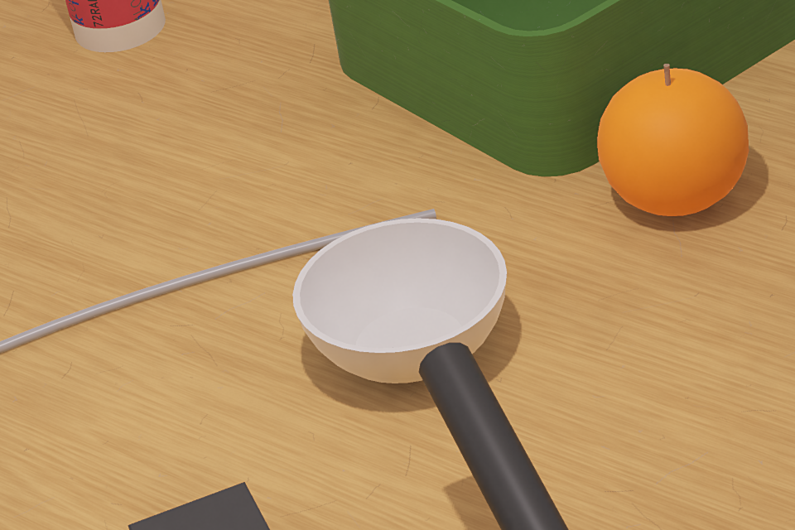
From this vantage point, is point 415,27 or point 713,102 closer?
point 713,102

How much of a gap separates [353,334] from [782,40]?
291mm

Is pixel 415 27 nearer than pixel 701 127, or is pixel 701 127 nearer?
pixel 701 127

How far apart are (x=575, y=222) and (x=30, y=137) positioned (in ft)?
0.983

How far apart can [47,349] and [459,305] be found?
0.188 meters

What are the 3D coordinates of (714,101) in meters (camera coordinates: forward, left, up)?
(1.029, -0.140, 0.072)

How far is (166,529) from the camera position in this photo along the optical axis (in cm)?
90.6

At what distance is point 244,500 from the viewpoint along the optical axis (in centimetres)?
91.3

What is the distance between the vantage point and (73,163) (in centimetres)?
116.6

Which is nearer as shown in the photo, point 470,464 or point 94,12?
point 470,464

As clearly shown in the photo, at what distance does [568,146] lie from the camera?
1090mm

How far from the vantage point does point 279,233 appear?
1.094m

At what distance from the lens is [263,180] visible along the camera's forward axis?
1131 millimetres

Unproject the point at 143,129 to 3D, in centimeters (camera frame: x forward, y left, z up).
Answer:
(118.2, 12.9, 6.9)

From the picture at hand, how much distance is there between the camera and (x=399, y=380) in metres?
0.974

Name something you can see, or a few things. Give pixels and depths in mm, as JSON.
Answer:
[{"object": "bowl", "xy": [400, 296], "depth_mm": 1030}]

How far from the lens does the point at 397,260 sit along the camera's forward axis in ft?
3.380

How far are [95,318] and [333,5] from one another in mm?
217
